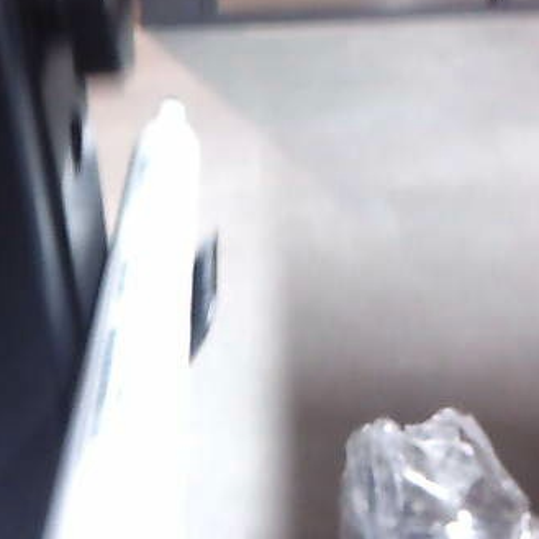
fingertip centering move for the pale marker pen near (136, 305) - Right 1 millimetre, up 7 millimetres
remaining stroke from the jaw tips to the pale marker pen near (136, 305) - 21 millimetres
